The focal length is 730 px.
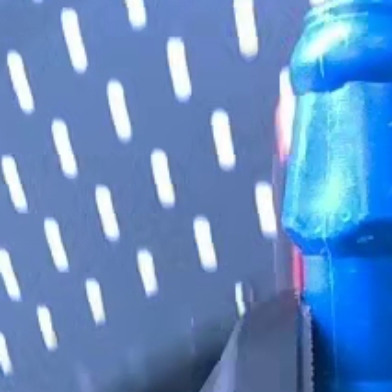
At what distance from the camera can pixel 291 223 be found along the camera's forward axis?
0.300ft

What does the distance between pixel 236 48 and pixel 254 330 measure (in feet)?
0.285

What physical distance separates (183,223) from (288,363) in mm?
95

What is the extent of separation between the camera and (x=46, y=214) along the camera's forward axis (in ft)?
0.594

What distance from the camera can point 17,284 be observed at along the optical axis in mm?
189

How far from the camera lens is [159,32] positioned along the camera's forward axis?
161 mm

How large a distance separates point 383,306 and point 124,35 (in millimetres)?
100

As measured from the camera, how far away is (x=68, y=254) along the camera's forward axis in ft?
0.594

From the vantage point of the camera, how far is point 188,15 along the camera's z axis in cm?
15.8

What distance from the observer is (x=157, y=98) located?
16.4cm

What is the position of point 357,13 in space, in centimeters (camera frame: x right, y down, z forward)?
(2.1, -2.3, 9.3)

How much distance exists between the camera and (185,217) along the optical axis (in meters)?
0.168

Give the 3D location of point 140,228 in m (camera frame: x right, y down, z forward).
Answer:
(-0.012, 0.008, 0.172)

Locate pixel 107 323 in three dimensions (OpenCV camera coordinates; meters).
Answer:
(-0.021, 0.031, 0.181)

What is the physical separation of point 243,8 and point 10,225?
7.8cm

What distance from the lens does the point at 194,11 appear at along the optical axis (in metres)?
0.158
